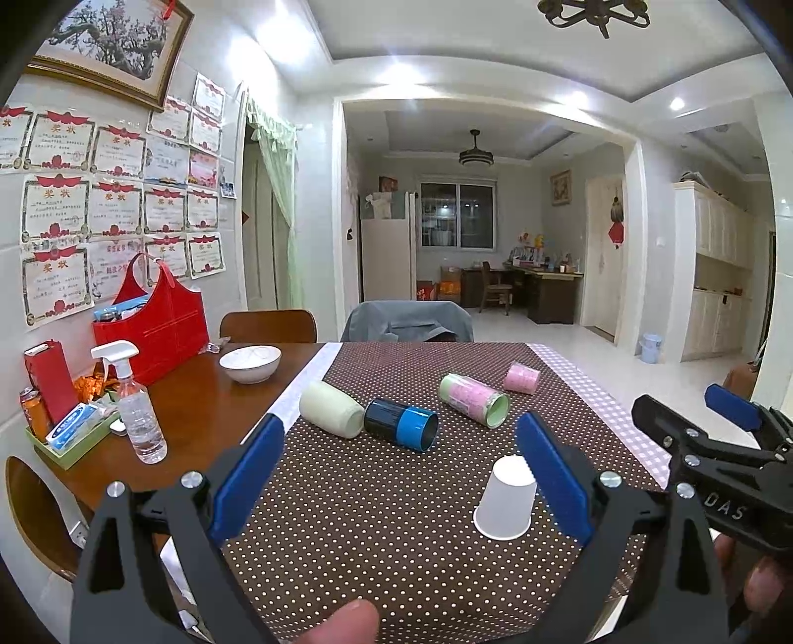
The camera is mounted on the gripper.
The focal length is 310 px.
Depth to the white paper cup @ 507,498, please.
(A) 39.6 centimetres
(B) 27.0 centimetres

(B) 27.0 centimetres

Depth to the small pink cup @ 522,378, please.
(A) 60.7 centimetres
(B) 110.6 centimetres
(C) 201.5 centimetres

(A) 60.7 centimetres

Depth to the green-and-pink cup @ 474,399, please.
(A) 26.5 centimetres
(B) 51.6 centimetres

(B) 51.6 centimetres

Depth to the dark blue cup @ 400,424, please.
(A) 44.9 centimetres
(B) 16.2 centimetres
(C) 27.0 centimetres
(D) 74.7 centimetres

(A) 44.9 centimetres

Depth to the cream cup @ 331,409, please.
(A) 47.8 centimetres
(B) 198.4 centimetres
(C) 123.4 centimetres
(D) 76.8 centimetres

(A) 47.8 centimetres

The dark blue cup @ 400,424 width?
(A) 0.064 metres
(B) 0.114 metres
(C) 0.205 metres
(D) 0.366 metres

(A) 0.064 metres

